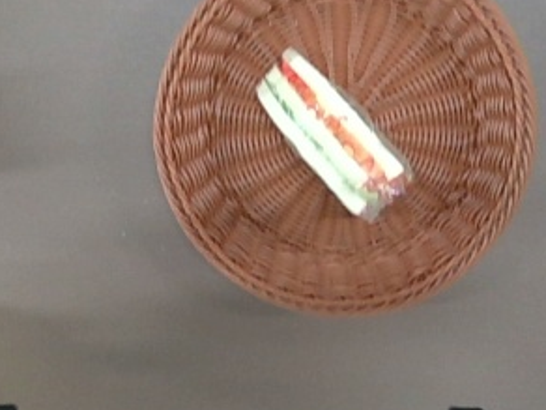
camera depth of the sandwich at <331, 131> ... 51.5 centimeters
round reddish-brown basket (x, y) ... <438, 10>
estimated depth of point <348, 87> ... 58.5 centimeters
